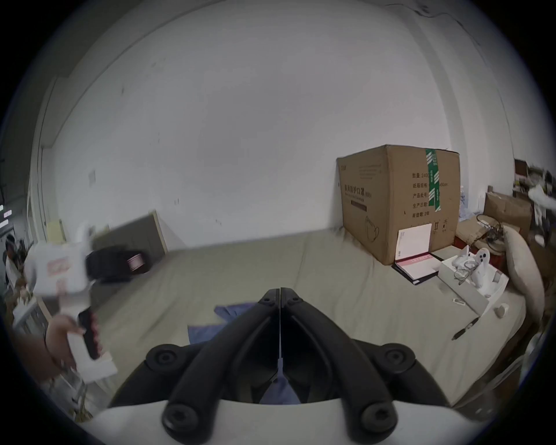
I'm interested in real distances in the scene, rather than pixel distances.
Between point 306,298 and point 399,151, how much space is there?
0.65 meters

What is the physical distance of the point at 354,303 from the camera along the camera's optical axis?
450mm

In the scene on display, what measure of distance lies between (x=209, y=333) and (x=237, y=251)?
638 mm

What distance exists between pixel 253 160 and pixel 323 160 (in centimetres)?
49.3

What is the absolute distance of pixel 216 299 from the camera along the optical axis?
1.902ft

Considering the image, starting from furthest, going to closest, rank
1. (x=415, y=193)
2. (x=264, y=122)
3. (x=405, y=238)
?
(x=264, y=122), (x=405, y=238), (x=415, y=193)

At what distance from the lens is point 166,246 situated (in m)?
1.25

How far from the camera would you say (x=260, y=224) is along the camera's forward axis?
120.0 cm

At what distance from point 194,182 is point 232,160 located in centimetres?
34.3

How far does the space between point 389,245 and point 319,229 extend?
641 mm

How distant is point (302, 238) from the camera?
1.09 metres

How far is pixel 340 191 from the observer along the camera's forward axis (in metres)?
1.12

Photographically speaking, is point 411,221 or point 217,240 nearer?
point 411,221

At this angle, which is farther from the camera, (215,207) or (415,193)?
(215,207)

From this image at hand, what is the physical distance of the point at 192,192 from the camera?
1142 mm

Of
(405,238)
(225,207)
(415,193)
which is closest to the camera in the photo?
(415,193)

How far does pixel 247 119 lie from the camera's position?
1.00 meters

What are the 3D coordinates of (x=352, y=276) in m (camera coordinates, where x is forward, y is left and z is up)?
(0.588, -0.297, -0.215)

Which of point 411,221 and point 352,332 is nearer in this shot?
point 352,332

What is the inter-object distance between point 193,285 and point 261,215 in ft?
2.21

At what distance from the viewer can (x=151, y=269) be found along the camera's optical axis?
2.999ft

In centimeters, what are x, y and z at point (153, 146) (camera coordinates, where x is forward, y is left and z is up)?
(103.1, 105.5, 64.2)

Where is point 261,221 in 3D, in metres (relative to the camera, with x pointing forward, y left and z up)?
(1.195, 0.121, 0.007)
